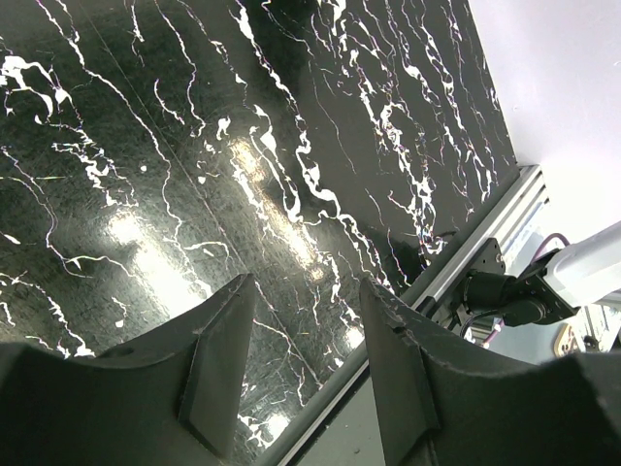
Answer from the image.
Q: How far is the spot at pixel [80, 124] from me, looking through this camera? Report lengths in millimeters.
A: approx. 280 mm
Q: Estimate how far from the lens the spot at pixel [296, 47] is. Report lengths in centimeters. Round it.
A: approx. 39 cm
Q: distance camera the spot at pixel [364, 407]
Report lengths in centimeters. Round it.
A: approx. 45 cm
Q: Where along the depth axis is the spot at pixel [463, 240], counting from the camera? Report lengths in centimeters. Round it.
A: approx. 57 cm
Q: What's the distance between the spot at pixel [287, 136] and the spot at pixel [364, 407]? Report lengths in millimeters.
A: approx. 327 mm
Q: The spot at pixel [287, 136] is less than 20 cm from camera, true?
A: nope
